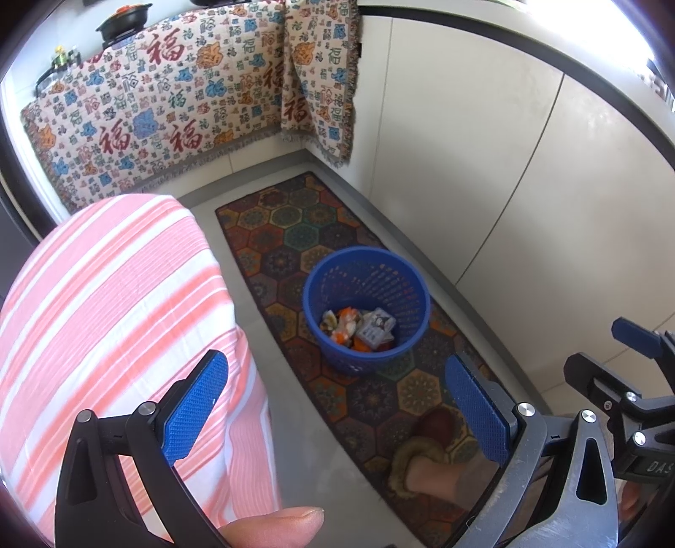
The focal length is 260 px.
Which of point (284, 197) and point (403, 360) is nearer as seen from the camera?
point (403, 360)

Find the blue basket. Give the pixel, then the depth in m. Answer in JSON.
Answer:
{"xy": [411, 291], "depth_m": 0.524}

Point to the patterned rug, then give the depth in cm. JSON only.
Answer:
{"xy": [295, 236], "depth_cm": 88.6}

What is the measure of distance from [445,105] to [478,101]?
8.2 centimetres

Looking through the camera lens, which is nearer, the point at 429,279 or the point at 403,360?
the point at 403,360

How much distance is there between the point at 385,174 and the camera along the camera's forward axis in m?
0.70

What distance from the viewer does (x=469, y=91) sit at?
347 millimetres

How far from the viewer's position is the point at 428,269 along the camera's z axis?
2.528ft

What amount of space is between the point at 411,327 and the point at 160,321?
448 mm

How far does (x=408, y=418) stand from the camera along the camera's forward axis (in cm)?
56.3

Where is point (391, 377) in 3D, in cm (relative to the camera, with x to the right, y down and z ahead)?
(14.2, 24.6, 62.5)

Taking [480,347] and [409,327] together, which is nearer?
[409,327]

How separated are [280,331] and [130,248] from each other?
48.0 centimetres

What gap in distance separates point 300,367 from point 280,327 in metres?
0.12

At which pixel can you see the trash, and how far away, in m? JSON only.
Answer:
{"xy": [358, 329], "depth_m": 0.578}

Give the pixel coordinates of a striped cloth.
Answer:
(105, 316)

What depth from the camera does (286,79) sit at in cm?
68.4

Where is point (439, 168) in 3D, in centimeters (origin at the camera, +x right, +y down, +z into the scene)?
(23.6, -25.6, 52.3)

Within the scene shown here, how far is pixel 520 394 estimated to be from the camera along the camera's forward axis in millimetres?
545

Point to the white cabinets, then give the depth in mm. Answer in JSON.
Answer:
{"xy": [485, 169], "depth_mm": 419}

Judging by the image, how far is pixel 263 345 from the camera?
2.197 feet

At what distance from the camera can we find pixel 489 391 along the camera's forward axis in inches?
2.84
